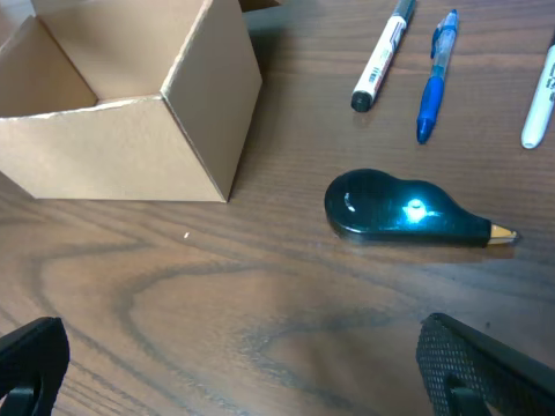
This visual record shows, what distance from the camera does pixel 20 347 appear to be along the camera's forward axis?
0.237 feet

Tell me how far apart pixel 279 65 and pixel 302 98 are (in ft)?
0.18

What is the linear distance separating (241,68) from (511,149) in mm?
185

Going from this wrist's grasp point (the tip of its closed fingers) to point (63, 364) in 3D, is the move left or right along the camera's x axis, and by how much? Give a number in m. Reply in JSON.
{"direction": "left", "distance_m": 0.044}

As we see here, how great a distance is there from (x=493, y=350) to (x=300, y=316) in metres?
0.14

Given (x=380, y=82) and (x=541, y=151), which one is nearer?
(x=541, y=151)

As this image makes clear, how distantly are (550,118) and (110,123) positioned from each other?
0.880ft

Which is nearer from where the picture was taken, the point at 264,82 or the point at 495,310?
the point at 495,310

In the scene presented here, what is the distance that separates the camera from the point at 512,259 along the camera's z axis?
0.20 m

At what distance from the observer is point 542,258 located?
202mm

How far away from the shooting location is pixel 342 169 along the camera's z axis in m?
0.26

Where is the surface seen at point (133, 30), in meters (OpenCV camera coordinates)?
(-0.129, -0.160, 0.324)

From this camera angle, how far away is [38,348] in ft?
0.26

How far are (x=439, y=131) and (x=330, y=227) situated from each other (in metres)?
0.10

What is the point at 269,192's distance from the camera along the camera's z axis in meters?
0.27

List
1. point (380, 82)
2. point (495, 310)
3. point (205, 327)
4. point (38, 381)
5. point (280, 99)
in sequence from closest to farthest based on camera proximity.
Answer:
1. point (38, 381)
2. point (495, 310)
3. point (205, 327)
4. point (380, 82)
5. point (280, 99)

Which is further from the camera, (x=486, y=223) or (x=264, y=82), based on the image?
(x=264, y=82)

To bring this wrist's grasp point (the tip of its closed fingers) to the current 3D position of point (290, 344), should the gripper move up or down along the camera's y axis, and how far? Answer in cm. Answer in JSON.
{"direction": "down", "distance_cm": 3.9}

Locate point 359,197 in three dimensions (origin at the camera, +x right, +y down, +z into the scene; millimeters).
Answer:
(46, -6, 223)

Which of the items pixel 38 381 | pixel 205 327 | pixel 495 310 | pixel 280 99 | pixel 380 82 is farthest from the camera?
pixel 280 99

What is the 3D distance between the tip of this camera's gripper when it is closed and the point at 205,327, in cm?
13.3

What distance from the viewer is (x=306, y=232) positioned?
24.0cm

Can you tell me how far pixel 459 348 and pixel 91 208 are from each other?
290mm

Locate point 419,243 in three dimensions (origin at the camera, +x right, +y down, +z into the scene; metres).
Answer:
(0.079, 0.020, 0.219)

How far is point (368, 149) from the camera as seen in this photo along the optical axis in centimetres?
26.6

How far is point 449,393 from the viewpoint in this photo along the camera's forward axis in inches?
3.36

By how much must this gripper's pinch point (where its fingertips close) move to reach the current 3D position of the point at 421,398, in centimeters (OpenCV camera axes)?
(7.5, 5.2, 8.3)
